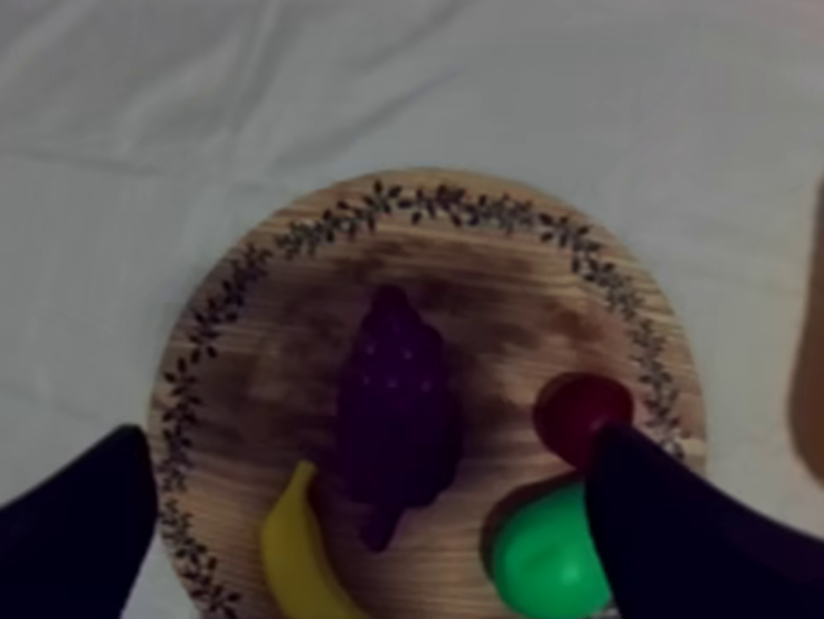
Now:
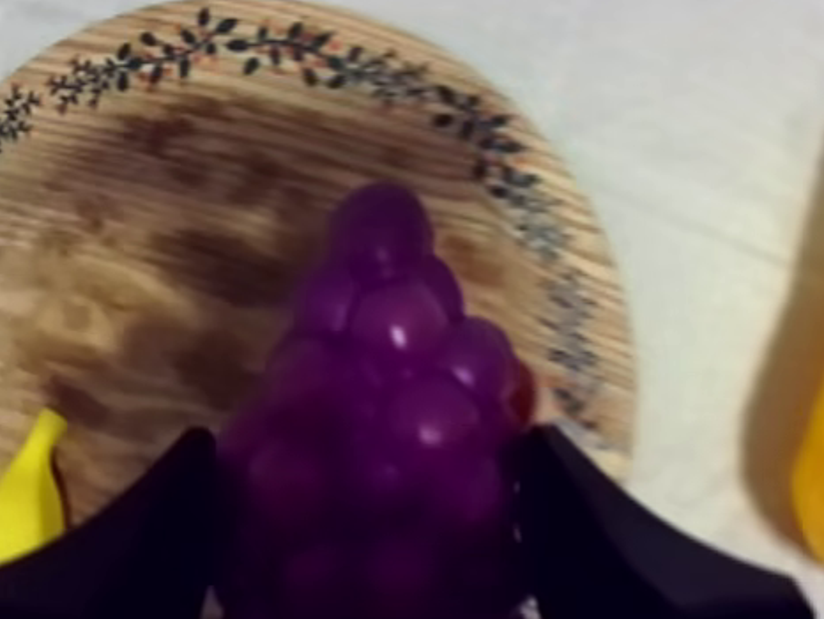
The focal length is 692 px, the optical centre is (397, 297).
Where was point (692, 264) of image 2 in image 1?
[730, 304]
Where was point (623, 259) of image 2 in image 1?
[679, 308]
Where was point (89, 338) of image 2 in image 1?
[328, 411]
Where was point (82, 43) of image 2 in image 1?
[296, 211]
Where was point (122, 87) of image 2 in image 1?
[330, 239]
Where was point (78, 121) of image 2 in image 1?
[301, 264]
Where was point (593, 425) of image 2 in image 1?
[676, 422]
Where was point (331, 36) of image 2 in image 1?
[465, 191]
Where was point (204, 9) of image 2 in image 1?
[377, 181]
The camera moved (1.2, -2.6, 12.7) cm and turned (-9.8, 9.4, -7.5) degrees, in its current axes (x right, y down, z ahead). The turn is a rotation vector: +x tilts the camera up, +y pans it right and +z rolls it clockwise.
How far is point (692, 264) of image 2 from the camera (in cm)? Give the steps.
In image 1: (730, 304)
Lens distortion: too large to triangulate
Depth ≈ 26.1 cm
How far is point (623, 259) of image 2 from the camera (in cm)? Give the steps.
In image 1: (679, 308)
Lens distortion: too large to triangulate
Depth ≈ 25.8 cm
